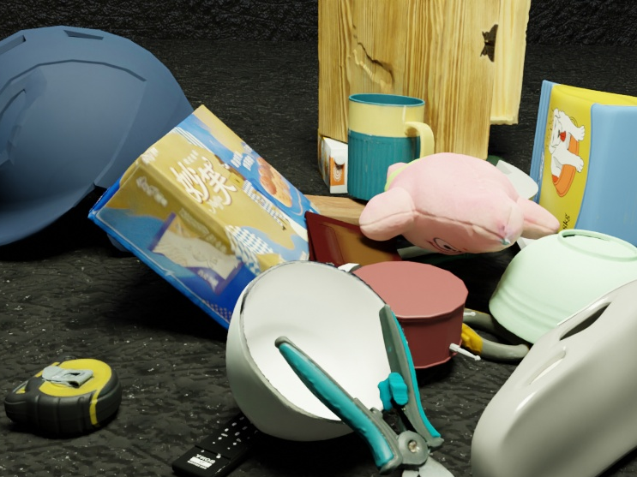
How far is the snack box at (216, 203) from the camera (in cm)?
68.1
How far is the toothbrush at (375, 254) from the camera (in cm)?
79.3
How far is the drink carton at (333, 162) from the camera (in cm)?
104.9
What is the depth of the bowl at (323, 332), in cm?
50.1
